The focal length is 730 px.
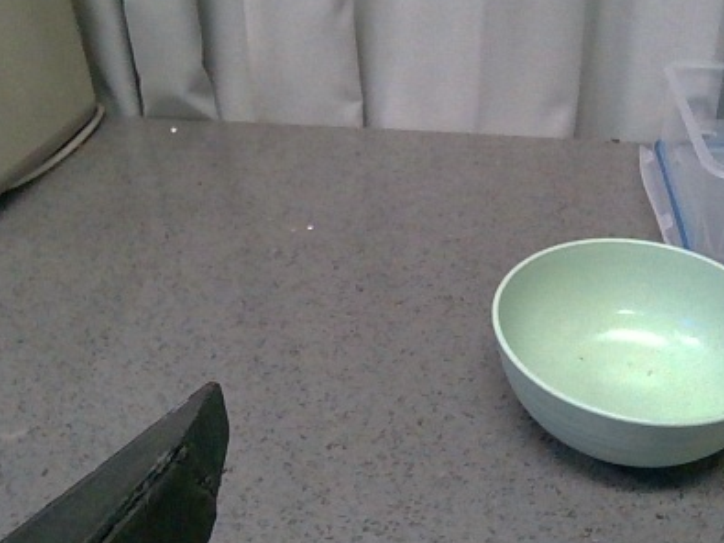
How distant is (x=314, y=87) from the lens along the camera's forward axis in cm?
66.0

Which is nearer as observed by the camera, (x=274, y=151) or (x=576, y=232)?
(x=576, y=232)

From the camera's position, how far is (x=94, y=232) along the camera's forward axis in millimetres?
547

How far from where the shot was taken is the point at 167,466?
0.282ft

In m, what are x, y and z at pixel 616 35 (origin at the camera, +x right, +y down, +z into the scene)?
(0.214, -0.199, 0.587)

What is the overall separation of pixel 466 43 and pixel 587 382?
0.347m

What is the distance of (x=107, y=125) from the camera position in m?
0.712

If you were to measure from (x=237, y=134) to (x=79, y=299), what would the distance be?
10.10 inches

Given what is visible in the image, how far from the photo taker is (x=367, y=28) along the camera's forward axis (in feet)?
2.062

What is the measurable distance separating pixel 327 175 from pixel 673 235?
274 mm

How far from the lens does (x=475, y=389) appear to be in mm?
377

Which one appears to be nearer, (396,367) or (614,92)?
(396,367)

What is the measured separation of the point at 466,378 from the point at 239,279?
0.172 metres

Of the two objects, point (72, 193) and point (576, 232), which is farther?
point (72, 193)

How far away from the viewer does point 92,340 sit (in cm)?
44.0

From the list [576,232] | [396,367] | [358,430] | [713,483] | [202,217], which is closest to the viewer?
[713,483]

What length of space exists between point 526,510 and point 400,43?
431mm

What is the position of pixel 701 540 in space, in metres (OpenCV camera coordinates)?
(0.141, 0.112, 0.292)

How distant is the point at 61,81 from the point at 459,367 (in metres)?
0.450

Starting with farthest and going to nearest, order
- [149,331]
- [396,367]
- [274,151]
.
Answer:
[274,151], [149,331], [396,367]

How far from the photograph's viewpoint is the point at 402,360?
40.2 cm

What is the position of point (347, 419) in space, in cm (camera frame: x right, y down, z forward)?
(-0.6, 7.3, 36.8)

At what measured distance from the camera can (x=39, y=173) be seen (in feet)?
2.054
